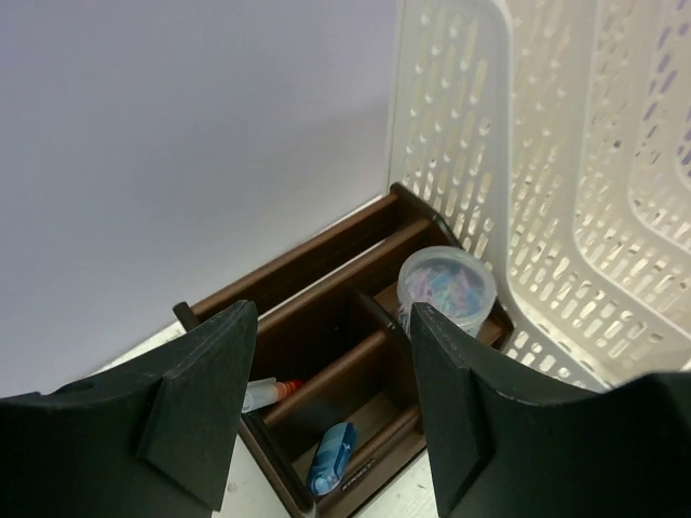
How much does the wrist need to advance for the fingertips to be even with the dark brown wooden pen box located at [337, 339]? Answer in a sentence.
Along the tool axis, the dark brown wooden pen box located at [337, 339] sits beyond the tool tip by 71 mm.
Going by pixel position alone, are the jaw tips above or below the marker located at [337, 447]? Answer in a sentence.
The jaw tips appear above the marker located at [337, 447] in the picture.
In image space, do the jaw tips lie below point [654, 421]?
No.
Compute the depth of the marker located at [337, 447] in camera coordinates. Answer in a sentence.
The marker located at [337, 447] has a depth from the camera of 267 mm.
